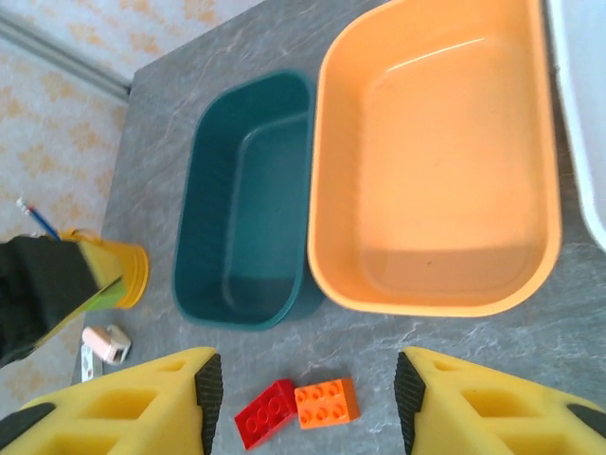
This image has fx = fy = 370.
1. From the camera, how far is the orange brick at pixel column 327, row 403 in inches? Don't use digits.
twelve inches
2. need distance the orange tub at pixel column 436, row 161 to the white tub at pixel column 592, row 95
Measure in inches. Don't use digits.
four inches
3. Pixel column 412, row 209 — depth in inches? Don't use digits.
twelve inches
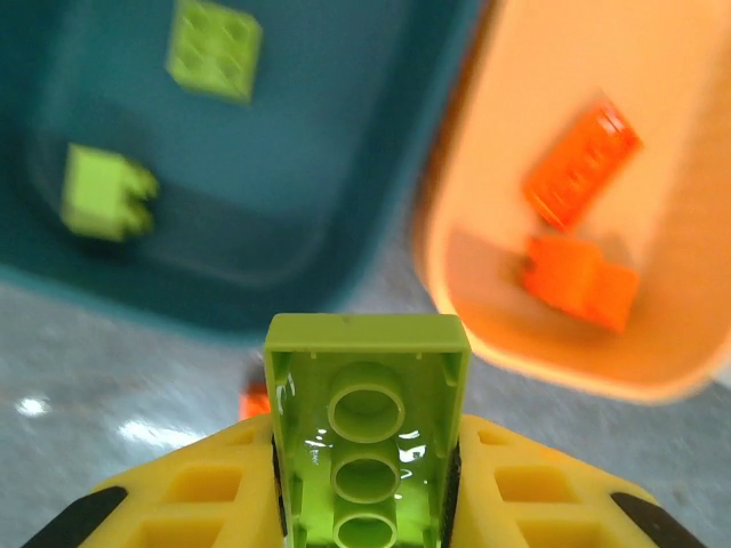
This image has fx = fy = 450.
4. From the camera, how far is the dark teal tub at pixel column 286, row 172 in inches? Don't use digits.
nine inches
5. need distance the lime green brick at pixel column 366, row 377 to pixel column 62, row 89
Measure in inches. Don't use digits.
eight inches
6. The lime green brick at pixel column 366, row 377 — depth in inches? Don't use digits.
three inches
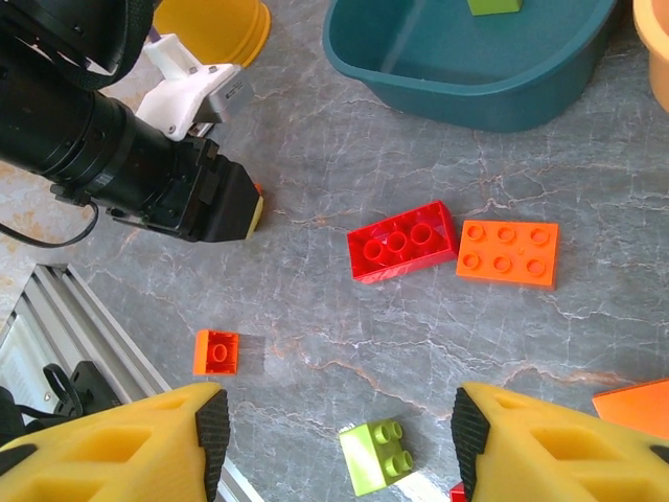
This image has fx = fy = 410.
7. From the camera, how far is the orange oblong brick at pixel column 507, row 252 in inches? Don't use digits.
eight inches
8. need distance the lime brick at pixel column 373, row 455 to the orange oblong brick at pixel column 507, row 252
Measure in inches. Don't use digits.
five inches
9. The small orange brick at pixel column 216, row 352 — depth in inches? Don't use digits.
twelve inches
